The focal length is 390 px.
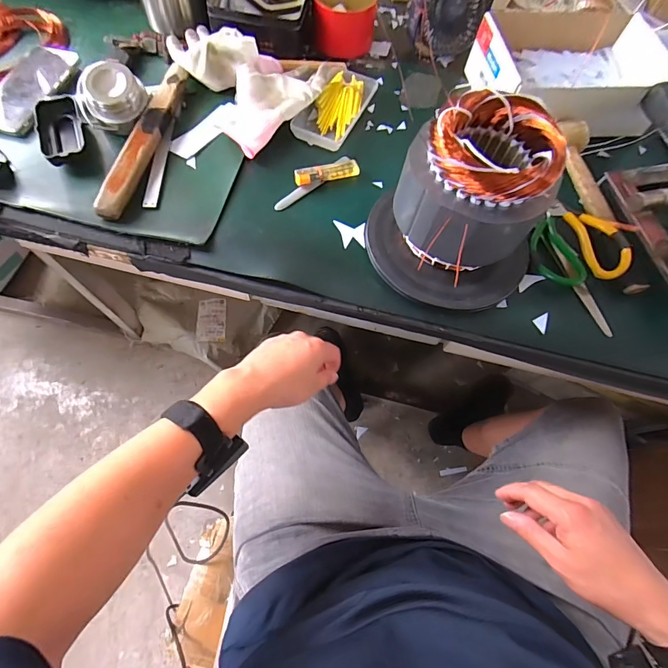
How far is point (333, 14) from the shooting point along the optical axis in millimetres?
613

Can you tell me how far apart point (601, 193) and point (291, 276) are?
1.394 feet

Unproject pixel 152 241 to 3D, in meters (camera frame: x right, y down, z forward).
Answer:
(-0.221, -0.113, 0.464)

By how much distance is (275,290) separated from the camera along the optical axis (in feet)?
1.52

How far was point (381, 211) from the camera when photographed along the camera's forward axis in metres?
0.49

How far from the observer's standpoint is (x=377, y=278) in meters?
0.47

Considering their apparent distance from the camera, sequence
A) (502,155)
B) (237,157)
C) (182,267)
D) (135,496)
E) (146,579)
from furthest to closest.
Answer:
(146,579)
(237,157)
(182,267)
(502,155)
(135,496)

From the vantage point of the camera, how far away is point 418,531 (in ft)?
1.45

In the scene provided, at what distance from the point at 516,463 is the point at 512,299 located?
25.3 centimetres

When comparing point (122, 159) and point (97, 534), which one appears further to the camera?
point (122, 159)

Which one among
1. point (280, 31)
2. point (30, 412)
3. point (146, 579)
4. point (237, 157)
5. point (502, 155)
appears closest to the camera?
point (502, 155)

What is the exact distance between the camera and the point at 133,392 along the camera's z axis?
1.17 m

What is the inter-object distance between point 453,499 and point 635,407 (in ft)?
3.15

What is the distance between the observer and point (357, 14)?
0.62m

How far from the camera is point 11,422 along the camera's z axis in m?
1.10

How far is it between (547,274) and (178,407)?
441mm

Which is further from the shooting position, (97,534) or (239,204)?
(239,204)

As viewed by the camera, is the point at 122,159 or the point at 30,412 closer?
the point at 122,159

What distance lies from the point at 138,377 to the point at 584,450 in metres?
1.15

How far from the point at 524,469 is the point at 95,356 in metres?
1.21

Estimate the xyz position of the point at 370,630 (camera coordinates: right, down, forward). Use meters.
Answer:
(0.026, 0.210, 0.272)

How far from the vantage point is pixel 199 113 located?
1.870 ft

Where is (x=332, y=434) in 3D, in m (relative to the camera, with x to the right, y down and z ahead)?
(-0.002, 0.140, 0.536)
